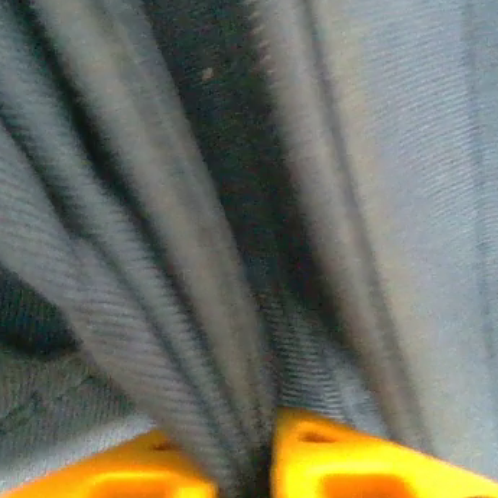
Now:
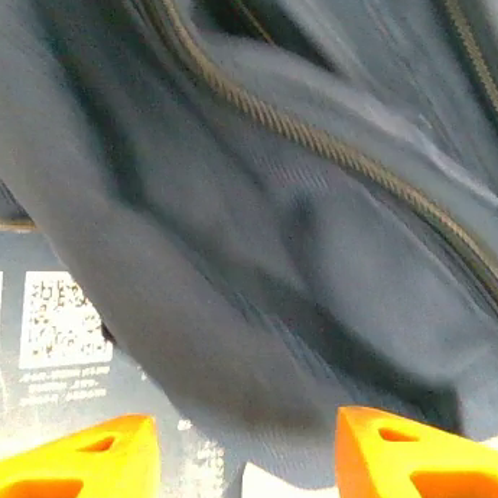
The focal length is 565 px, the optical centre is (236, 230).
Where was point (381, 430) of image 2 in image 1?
on the gripper
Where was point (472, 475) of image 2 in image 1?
on the gripper
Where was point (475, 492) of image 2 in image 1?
on the gripper
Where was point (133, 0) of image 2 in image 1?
out of view
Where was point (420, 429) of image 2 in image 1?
on the gripper
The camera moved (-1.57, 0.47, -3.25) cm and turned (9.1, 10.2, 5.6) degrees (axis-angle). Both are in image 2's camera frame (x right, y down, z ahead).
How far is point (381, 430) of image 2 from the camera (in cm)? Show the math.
Match in image 1: it moves with the camera, so can't triangulate
Depth by eye ≈ 8.1 cm
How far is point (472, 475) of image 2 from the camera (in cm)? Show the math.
Match in image 1: it moves with the camera, so can't triangulate
Depth by eye ≈ 7.1 cm
